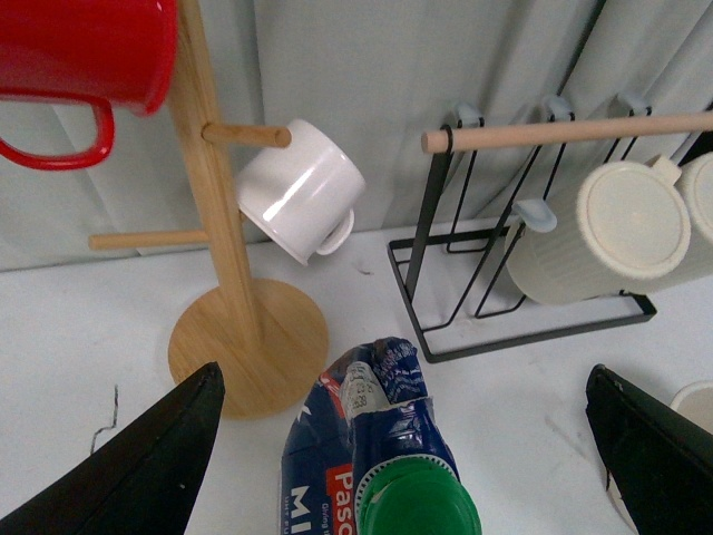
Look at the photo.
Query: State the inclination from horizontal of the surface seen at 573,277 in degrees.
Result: 73
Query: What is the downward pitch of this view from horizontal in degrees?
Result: 51
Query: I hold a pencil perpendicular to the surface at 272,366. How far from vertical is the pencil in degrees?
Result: 1
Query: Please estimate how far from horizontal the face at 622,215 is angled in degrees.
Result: 26
